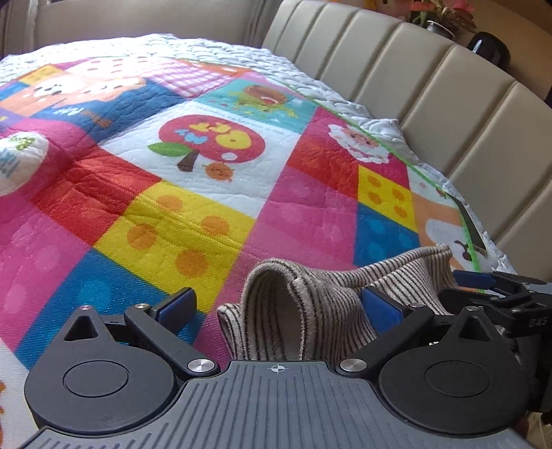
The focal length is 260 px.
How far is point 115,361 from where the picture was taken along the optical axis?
0.05 meters

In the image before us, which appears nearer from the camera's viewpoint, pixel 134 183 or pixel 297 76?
pixel 134 183

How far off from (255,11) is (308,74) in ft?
3.89

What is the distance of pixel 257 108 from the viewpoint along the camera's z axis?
40.1cm

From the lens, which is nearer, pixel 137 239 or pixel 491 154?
pixel 137 239

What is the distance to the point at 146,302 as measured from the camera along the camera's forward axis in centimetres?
13.9

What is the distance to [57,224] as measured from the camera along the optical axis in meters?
0.14

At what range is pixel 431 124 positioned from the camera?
496 mm

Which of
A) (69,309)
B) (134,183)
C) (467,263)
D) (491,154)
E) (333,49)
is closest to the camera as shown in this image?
(69,309)

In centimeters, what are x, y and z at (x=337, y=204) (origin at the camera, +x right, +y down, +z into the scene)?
(6.6, -2.7, 27.9)

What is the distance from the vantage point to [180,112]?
31.4 centimetres

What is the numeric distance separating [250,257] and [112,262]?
99 mm

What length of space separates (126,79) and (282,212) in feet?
1.20

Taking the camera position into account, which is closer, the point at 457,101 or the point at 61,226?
the point at 61,226

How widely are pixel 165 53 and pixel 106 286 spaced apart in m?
0.71

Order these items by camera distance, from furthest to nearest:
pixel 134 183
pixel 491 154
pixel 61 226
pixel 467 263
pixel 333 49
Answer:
1. pixel 333 49
2. pixel 491 154
3. pixel 467 263
4. pixel 134 183
5. pixel 61 226

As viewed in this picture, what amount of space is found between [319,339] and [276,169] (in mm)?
204

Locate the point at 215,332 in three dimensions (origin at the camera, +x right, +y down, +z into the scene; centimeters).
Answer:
(-3.7, 6.1, 14.2)

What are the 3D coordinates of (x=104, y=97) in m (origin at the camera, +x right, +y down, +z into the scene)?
(-0.236, -0.179, 0.261)

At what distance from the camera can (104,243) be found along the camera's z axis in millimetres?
152

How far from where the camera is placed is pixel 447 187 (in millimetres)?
471

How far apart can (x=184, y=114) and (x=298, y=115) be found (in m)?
0.21

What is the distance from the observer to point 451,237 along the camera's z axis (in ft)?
1.03
